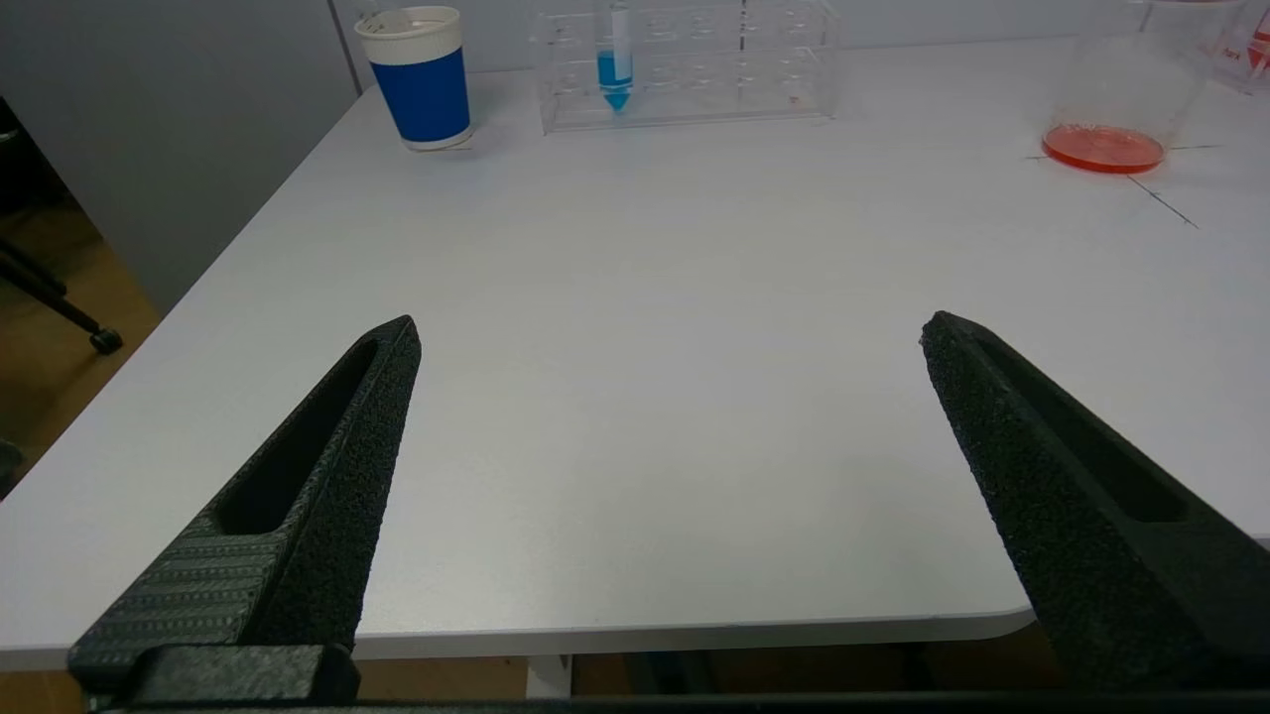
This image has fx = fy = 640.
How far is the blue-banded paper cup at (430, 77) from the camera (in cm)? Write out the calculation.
Real size ≈ 6.4 cm
Endpoints: (379, 83), (464, 74)
Apparent size = √((464 − 379)² + (83 − 74)²) = 85 px
Distance = focal length × real size ÷ apparent size = 640 × 6.4 ÷ 85 = 48.2 cm
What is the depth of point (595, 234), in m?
0.40
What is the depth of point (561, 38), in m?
0.64
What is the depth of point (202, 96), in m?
0.75
